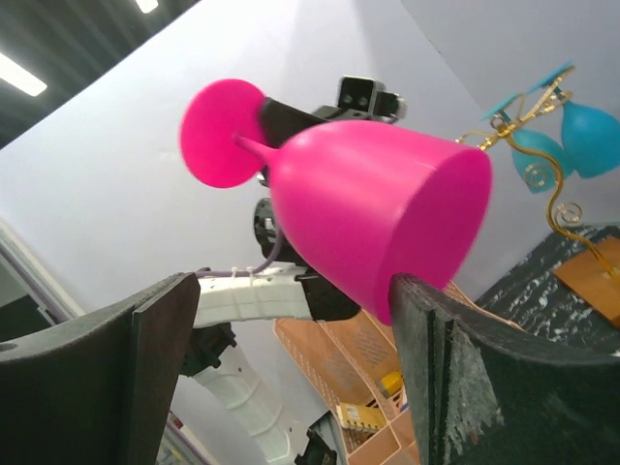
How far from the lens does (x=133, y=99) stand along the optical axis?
33.49 inches

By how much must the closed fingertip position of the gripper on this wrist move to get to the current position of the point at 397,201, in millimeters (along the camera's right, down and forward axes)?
(42, -31, 0)

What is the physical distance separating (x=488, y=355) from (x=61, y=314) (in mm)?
952

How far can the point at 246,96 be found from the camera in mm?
264

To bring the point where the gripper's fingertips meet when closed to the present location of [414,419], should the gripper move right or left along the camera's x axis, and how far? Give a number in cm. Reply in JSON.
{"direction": "right", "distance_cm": 3.9}

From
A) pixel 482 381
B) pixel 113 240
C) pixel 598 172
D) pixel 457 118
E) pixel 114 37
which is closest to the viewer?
pixel 482 381

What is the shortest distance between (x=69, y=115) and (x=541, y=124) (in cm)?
103.0

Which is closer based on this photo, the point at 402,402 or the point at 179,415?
the point at 402,402

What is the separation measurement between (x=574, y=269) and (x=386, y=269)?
0.706 metres

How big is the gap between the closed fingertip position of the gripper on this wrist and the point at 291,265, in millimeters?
302

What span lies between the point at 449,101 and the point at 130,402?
38.43 inches

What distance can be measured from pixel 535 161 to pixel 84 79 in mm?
3450

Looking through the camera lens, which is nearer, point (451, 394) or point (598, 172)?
point (451, 394)

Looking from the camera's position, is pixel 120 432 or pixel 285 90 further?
pixel 285 90

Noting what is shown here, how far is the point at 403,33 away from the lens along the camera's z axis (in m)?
0.905

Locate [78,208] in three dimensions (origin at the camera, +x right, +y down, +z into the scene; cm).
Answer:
(-52.0, -6.2, 84.8)

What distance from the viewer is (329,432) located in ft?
2.732

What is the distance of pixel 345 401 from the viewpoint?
31.51 inches

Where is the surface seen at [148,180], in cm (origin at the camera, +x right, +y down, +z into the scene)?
(-36.6, -12.5, 85.8)

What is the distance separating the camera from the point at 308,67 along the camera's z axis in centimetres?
88.6

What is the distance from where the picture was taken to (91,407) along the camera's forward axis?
7.4cm

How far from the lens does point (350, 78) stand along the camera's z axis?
0.380 meters

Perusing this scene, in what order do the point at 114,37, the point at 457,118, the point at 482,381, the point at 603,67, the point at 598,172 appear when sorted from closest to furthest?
1. the point at 482,381
2. the point at 598,172
3. the point at 603,67
4. the point at 457,118
5. the point at 114,37

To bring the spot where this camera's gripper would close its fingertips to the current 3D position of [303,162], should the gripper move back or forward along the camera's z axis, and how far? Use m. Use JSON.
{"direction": "forward", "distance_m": 0.035}

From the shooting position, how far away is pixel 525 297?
2.496 feet

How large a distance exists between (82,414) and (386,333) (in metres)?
0.792

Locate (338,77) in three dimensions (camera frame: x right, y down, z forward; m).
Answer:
(0.065, -0.372, 0.892)
